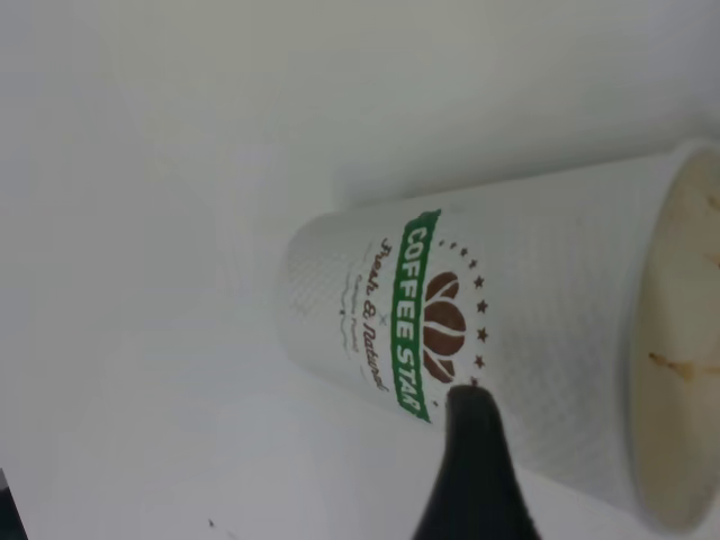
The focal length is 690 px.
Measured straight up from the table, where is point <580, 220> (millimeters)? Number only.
77
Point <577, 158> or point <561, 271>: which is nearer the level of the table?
point <577, 158>
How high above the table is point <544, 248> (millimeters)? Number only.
80
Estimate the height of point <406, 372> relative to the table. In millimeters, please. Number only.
78
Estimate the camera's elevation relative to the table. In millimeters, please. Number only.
220
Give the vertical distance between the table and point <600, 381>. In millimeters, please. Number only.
91
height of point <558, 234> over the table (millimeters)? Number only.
79
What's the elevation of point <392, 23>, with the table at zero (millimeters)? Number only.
0
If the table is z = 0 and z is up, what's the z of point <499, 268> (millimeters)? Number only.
81
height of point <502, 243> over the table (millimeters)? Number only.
77
